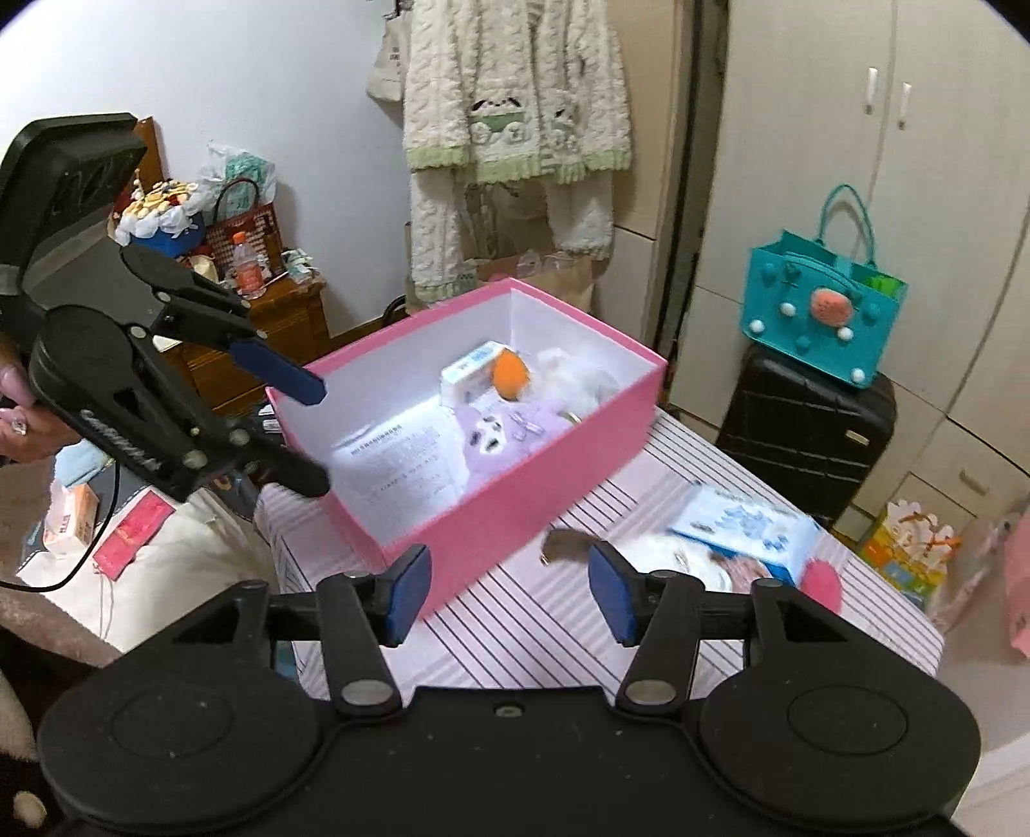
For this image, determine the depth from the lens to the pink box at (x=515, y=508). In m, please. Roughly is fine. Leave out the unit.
0.34
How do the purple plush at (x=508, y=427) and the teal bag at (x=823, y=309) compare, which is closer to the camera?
purple plush
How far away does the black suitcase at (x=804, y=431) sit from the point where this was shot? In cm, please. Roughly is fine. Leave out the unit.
82
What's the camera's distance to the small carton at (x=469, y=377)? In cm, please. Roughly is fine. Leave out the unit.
49
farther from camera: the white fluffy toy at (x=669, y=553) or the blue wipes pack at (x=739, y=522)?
blue wipes pack
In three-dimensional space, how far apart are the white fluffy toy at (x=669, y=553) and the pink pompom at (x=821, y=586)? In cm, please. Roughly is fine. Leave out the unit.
14
